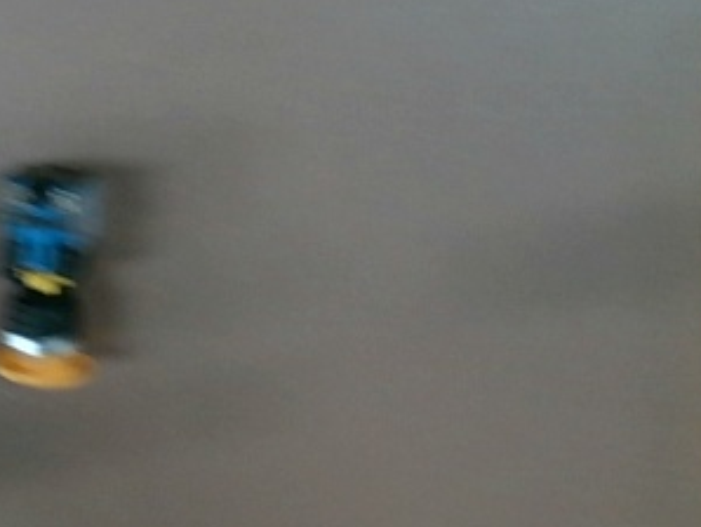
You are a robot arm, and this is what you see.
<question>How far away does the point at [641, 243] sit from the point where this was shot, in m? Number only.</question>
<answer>0.369</answer>
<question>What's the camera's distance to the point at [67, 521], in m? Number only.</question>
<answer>0.381</answer>
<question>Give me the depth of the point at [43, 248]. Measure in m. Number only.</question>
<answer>0.317</answer>
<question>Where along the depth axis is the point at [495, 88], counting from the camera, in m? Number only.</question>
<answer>0.352</answer>
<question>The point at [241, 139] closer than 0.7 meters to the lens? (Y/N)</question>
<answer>Y</answer>
